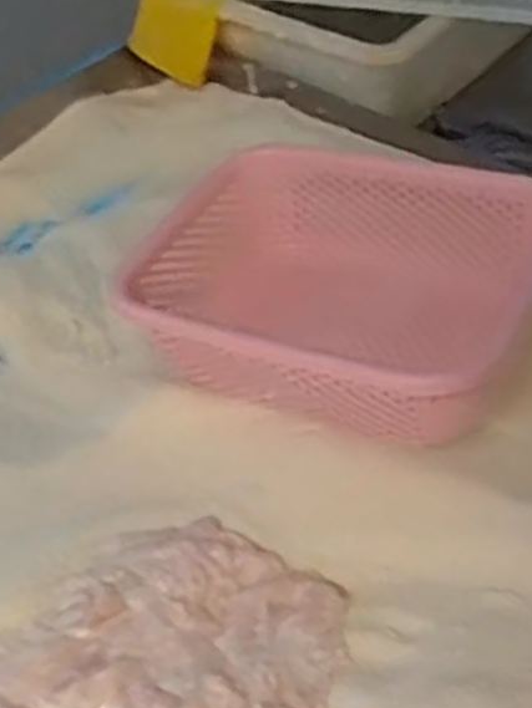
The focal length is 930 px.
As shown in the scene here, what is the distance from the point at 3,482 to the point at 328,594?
0.878 ft

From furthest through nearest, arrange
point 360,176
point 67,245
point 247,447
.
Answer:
point 67,245 > point 360,176 > point 247,447

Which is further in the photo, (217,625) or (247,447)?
(247,447)

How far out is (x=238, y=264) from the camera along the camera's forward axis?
85.2cm

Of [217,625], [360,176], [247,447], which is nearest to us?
[217,625]

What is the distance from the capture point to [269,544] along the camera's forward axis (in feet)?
2.245

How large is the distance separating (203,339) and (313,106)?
474mm

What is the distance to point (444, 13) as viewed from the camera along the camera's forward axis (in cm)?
102.7

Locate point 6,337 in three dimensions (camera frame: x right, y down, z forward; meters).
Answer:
(-0.249, -0.016, 0.903)

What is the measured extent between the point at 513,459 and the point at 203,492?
0.796 ft

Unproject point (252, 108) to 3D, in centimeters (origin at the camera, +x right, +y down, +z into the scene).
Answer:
(-1.6, -28.7, 109.1)

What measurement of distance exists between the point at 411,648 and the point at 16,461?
0.339 meters

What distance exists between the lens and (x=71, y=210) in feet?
3.541

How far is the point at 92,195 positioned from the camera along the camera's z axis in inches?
42.84

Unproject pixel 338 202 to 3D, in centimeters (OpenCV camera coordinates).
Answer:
(6.7, -14.0, 85.8)

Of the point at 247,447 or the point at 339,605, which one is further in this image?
the point at 247,447

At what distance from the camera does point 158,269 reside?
0.812 m

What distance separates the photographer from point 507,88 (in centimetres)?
110.1

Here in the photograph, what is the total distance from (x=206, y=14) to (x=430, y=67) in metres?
0.272

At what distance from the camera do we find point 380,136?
1021 mm

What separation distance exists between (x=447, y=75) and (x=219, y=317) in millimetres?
478

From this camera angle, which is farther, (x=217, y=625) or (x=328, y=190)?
(x=328, y=190)

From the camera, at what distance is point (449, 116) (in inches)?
45.16
